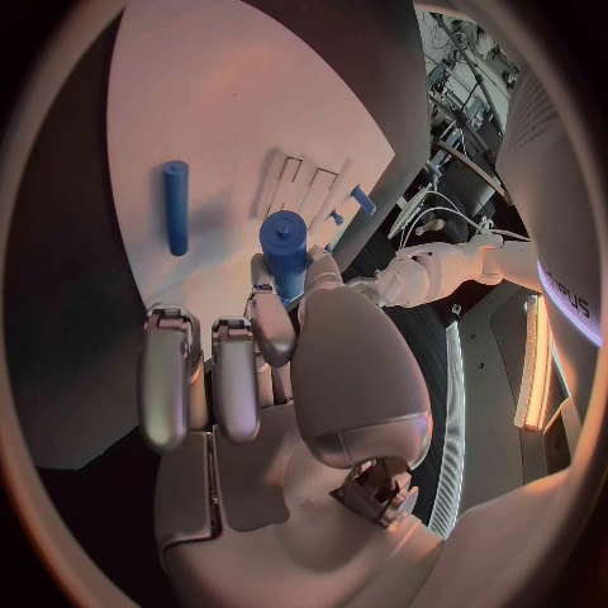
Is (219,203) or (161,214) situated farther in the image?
(219,203)

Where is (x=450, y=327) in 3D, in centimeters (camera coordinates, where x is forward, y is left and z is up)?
(244.1, -285.5, -37.1)

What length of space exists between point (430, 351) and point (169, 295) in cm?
254.8

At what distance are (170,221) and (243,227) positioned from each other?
0.076m

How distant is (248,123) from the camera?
0.264ft

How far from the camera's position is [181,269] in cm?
12.3

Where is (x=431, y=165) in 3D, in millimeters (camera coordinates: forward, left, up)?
(848, -955, 798)

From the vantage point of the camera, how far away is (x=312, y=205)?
17.2 cm

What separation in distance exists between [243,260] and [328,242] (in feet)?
0.695

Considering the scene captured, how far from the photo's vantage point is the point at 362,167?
216 mm

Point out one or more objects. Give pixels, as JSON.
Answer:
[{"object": "blue cylinder", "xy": [284, 245]}]

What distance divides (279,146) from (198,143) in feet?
0.205

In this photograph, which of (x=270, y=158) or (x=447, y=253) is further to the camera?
(x=447, y=253)

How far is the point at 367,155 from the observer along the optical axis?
19.8 cm

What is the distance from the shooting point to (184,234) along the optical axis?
0.293ft

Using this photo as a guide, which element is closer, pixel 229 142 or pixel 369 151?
pixel 229 142

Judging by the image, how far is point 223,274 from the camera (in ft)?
0.574

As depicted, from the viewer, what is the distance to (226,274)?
17.9cm
